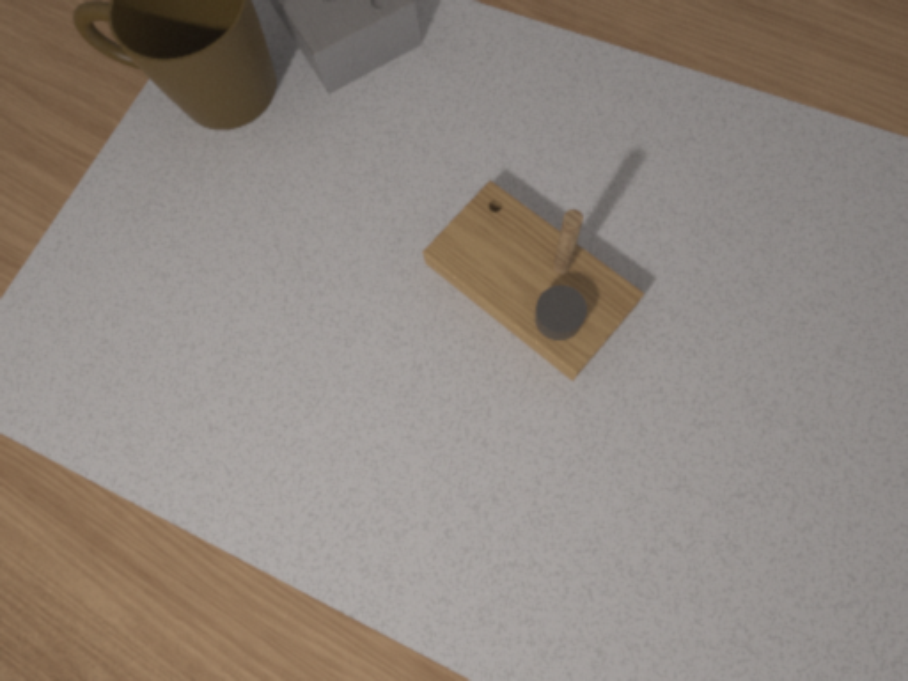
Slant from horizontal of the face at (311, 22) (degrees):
0
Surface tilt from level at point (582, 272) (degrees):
0
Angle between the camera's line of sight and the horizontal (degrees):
73
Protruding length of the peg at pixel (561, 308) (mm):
14
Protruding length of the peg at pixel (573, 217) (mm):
53
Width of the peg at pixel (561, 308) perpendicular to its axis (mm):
24
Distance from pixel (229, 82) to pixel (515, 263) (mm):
184
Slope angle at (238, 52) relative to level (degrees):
86
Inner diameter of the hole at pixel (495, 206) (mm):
8
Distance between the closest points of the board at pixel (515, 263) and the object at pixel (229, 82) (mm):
140
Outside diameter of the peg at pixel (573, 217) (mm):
9
